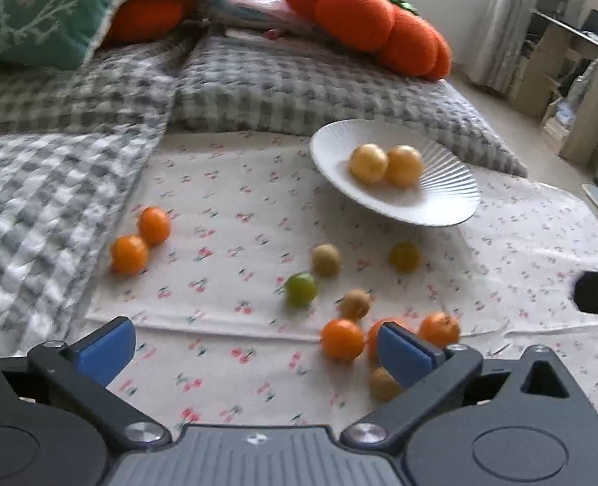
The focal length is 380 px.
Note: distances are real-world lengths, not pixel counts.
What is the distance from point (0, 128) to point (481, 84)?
102.53 inches

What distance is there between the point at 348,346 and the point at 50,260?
0.243 metres

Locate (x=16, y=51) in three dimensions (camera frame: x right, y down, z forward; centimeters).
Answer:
(-38.2, -26.8, 36.4)

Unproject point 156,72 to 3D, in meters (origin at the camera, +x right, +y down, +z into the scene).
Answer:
(-0.188, -0.231, 0.447)

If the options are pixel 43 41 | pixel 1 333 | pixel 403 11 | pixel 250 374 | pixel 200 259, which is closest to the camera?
pixel 1 333

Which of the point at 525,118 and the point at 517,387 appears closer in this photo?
the point at 517,387

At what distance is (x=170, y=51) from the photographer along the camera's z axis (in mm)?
570

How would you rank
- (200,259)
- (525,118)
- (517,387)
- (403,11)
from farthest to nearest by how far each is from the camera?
1. (525,118)
2. (403,11)
3. (200,259)
4. (517,387)

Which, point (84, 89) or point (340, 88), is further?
point (340, 88)

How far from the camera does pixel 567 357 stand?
33.1 centimetres

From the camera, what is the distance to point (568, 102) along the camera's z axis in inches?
63.84

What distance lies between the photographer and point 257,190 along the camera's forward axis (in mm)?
417

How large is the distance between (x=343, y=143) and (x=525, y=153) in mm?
1638

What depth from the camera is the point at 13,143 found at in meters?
0.310

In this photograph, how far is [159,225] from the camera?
32.8cm

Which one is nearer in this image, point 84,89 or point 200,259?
point 200,259

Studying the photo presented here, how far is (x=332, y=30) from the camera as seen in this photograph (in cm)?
54.4

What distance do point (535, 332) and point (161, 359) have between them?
373 millimetres

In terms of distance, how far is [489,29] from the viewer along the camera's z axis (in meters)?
1.899

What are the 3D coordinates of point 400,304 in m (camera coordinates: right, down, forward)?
(0.096, 0.057, 0.343)

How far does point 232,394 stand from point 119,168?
0.242 metres

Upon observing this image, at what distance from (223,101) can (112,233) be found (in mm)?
238

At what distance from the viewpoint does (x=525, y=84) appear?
2017 millimetres
